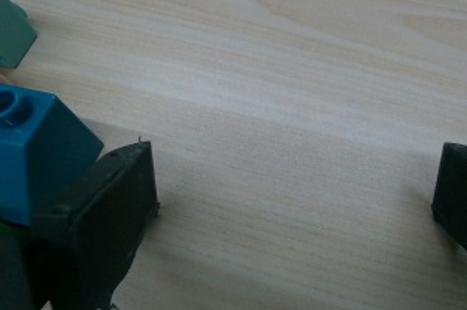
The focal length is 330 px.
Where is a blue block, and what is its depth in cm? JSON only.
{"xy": [24, 146], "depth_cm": 7.8}
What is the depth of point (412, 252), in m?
0.095
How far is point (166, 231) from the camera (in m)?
0.098
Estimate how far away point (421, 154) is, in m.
0.109
